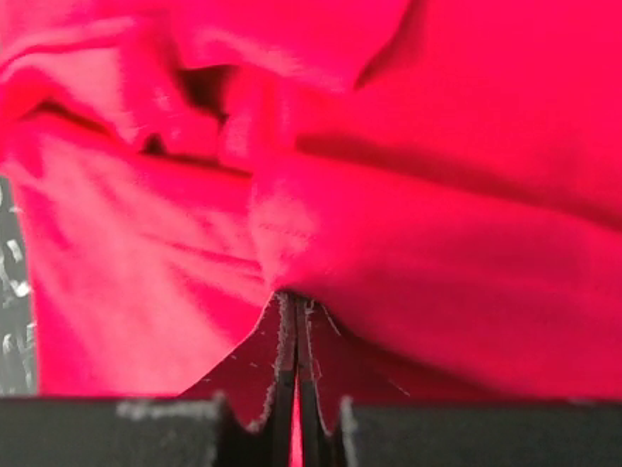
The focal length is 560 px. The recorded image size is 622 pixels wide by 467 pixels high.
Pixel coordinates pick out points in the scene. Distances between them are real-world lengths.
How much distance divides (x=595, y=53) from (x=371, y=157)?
0.158 ft

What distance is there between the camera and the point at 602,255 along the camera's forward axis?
10.2 centimetres

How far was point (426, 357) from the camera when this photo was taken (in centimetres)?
12.6

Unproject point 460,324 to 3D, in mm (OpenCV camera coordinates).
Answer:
(32, 20, 120)

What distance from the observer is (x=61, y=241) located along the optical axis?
19.9cm

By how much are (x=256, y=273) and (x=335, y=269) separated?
0.029 m

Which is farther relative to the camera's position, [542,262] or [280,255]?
[280,255]

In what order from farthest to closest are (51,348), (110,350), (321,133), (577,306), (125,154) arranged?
(51,348)
(110,350)
(125,154)
(321,133)
(577,306)

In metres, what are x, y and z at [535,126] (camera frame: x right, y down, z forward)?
(0.043, -0.020, 0.106)

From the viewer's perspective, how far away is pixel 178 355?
0.184 meters

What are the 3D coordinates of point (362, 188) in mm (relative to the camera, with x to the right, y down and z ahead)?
(11, -10, 120)

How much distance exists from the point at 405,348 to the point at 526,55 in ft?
0.220

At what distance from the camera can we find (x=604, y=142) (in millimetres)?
100

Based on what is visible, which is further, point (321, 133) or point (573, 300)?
point (321, 133)

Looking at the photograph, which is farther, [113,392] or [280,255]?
[113,392]

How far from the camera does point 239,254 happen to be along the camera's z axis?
146 millimetres

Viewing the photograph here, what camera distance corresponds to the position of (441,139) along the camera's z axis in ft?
0.382

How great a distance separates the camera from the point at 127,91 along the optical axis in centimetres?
14.1

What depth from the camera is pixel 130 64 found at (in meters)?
0.137

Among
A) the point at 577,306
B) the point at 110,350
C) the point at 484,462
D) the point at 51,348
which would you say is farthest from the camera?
the point at 51,348

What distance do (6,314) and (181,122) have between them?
0.205 m

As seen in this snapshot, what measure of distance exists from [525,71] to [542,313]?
0.155 feet
